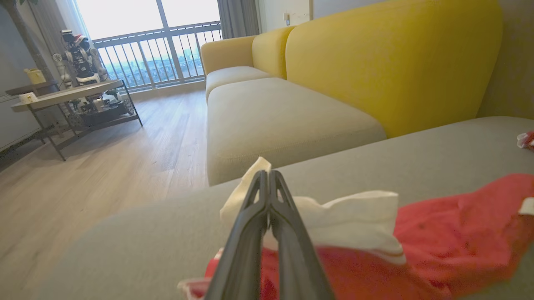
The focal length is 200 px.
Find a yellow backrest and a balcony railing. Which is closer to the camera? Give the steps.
Yellow backrest: pixel (397, 55), depth ~ 58.8 cm
Balcony railing: pixel (142, 55), depth ~ 321.2 cm
Compare the depths: 58.8 < 321.2
Answer: yellow backrest
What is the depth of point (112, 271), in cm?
25.1
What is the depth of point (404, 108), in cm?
61.6
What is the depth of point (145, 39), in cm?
312.8
